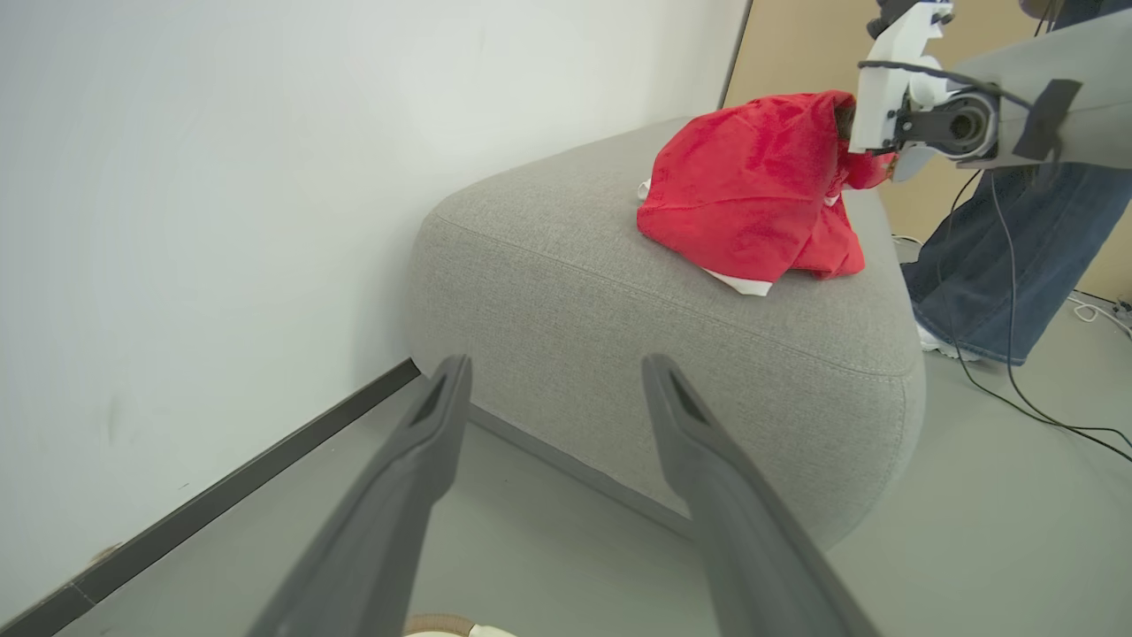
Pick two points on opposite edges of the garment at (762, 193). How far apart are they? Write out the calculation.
Real size ≈ 14.4 cm
Edges: (742, 105), (781, 275)
Apparent size = √((781 - 742)² + (275 - 105)²) = 174 px
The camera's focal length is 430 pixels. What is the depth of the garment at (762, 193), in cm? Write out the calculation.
Depth = focal length × real size / apparent size = 430 × 14.4 / 174 = 35.6 cm
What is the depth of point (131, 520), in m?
0.420
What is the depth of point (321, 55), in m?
0.413
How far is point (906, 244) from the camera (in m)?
1.489
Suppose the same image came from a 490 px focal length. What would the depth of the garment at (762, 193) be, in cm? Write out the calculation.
Depth = focal length × real size / apparent size = 490 × 14.4 / 174 = 40.6 cm
